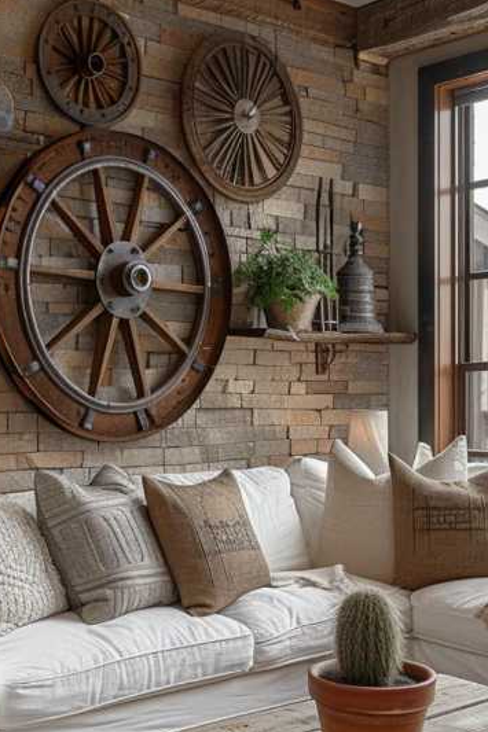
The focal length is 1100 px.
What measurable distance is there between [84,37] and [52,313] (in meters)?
1.02

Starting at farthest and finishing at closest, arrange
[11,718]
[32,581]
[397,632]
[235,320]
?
[235,320], [32,581], [11,718], [397,632]

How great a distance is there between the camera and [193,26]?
14.6 feet

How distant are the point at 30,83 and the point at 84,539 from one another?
1.67 meters

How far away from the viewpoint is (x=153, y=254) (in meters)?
4.24

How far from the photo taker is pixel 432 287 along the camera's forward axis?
4967 millimetres

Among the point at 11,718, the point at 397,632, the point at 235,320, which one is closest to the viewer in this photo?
the point at 397,632

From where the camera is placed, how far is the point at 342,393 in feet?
16.2

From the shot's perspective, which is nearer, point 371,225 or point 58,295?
point 58,295

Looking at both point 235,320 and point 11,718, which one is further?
point 235,320

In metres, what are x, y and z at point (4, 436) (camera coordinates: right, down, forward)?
(-0.83, 0.24, 3.81)

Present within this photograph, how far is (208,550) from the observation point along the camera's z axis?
340 cm

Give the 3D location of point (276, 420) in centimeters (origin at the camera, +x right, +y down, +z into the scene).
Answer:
(14, 24, 467)

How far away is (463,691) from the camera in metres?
2.68

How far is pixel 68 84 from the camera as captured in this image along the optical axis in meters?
4.01

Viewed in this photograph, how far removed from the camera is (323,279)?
4.53 metres

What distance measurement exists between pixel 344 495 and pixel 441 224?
1572 millimetres

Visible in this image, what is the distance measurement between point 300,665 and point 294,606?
7.2 inches

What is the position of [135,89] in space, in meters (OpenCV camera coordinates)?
(-0.41, -1.03, 4.18)

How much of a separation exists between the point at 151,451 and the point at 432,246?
1.67 metres

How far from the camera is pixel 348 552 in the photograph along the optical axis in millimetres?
3952

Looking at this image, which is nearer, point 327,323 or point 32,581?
point 32,581

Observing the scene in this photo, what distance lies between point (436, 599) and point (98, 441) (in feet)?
4.42
